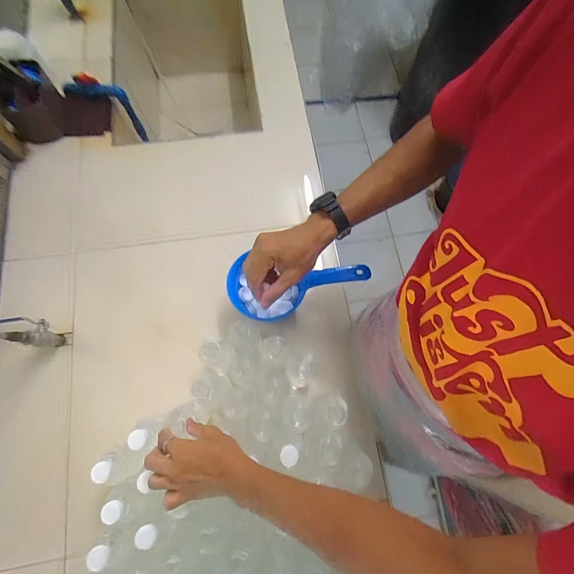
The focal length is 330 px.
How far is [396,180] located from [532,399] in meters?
0.311

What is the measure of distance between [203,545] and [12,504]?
44.7 cm

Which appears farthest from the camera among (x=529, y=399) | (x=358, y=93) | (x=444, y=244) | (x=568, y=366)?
(x=358, y=93)

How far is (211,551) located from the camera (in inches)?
18.11

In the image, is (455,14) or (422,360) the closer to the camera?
(422,360)

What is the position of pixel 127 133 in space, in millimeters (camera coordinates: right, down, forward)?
(-489, -470, 1002)

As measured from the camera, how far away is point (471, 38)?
1354 mm

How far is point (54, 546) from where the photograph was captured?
23.77 inches

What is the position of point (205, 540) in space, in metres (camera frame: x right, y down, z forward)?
(-0.116, 0.359, 0.463)

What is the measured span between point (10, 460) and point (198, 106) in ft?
4.571

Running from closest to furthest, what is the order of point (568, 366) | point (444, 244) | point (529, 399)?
point (568, 366) < point (529, 399) < point (444, 244)

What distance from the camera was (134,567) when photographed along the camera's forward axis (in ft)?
1.471

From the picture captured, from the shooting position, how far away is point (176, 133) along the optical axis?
1319mm

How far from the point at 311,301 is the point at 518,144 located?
0.473m

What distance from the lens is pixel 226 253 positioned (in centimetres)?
77.1

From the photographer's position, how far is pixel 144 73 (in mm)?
1161

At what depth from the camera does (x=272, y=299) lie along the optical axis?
47.2 cm

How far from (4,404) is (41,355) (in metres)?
0.121

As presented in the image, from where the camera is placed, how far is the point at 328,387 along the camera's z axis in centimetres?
63.8

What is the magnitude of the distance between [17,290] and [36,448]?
13.37 inches

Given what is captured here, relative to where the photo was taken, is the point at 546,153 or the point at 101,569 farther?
the point at 101,569

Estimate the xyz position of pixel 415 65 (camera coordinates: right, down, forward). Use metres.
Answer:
(0.565, -0.978, 1.438)

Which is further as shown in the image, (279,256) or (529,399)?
(279,256)
